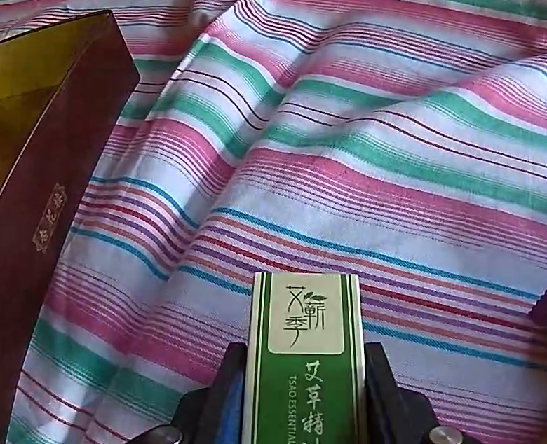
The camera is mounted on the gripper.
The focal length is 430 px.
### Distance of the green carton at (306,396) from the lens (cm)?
10.0 centimetres, roughly.

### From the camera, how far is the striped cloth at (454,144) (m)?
The striped cloth at (454,144) sits about 0.202 metres away.

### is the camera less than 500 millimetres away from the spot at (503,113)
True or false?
true

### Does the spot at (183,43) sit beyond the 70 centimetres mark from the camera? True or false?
false

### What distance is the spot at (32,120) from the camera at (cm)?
27.2 centimetres, roughly.

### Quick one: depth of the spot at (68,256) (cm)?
It's 19.0 centimetres away.

